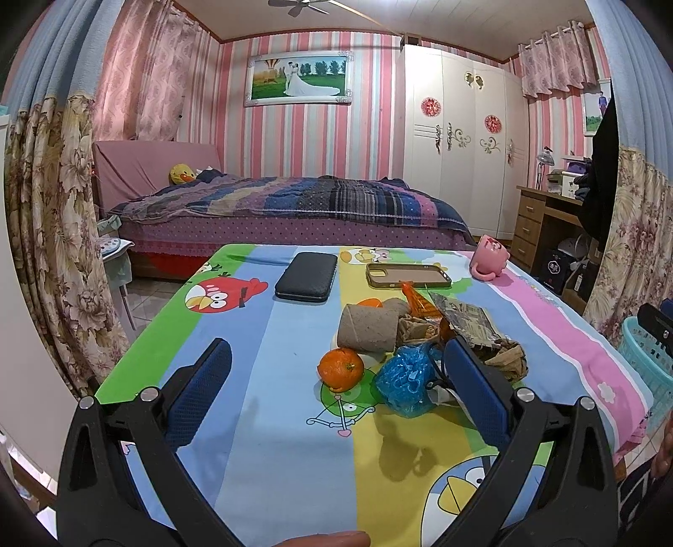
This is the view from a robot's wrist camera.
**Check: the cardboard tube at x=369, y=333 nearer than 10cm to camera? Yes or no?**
no

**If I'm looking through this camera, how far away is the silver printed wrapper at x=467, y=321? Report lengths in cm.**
about 27.0cm

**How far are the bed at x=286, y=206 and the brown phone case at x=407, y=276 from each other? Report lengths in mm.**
about 892mm

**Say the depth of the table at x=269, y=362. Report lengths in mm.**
about 252mm

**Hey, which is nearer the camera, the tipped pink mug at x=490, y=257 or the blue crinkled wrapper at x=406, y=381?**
the blue crinkled wrapper

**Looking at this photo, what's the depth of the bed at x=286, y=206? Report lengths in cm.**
about 121.0cm

